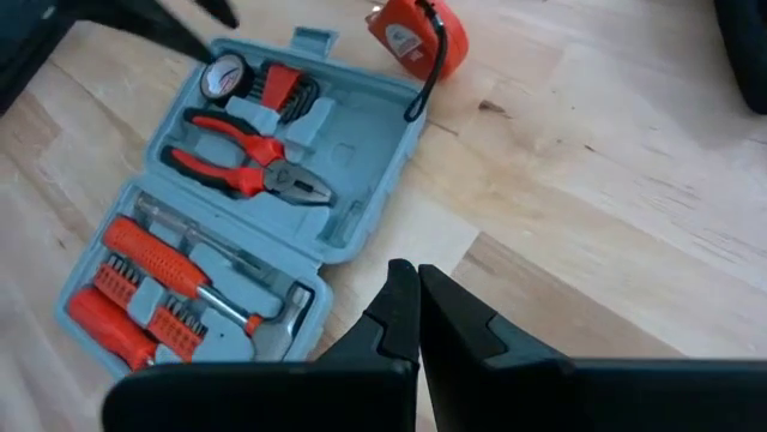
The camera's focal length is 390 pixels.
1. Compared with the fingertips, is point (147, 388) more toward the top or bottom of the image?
bottom
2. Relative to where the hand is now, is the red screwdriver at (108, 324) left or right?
left
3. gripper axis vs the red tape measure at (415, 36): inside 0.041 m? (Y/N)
N
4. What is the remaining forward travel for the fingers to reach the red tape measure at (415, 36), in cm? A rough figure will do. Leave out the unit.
15
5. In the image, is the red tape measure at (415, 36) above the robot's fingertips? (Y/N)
Y
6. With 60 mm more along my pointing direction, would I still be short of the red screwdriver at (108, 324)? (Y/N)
Y
